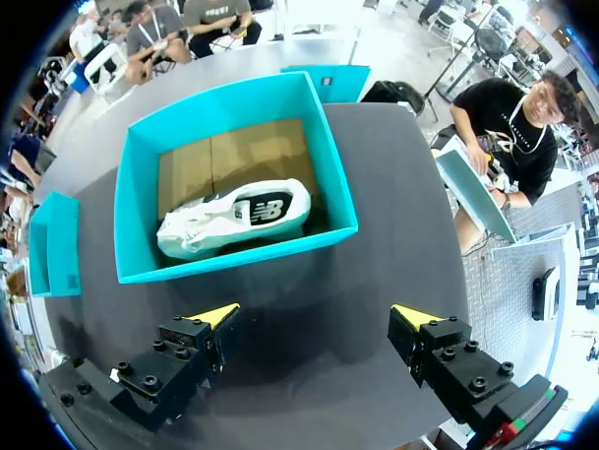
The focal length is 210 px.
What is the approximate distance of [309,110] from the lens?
0.335m

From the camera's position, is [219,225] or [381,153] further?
[381,153]

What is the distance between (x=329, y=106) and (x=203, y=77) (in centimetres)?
153.0

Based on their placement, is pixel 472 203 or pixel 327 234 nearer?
pixel 327 234

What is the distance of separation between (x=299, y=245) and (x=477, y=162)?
34.08 inches

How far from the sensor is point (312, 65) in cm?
70.9

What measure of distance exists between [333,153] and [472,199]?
0.601m

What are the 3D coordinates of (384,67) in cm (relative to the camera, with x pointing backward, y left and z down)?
(-152.5, -81.2, -162.3)

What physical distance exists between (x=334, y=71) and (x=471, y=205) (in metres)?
0.813

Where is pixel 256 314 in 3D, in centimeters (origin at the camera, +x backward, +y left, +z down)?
(-35.8, 8.4, 16.7)

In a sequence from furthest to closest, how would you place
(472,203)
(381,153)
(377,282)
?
(472,203)
(381,153)
(377,282)

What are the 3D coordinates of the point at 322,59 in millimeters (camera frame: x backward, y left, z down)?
(-676, -79, -712)

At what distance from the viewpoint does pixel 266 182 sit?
303 millimetres

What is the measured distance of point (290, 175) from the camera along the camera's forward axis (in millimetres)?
404

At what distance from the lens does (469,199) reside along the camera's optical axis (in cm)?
54.7

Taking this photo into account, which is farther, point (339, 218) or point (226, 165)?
point (226, 165)

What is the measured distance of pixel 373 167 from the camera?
420 mm

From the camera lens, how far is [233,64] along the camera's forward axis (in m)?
1.267

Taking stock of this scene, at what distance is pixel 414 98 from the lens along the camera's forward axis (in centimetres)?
98.7

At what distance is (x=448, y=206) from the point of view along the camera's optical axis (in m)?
0.410

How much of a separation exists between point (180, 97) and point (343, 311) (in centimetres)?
179.6

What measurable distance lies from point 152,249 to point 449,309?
0.664m

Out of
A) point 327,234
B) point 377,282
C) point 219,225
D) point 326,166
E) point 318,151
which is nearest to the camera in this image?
point 327,234
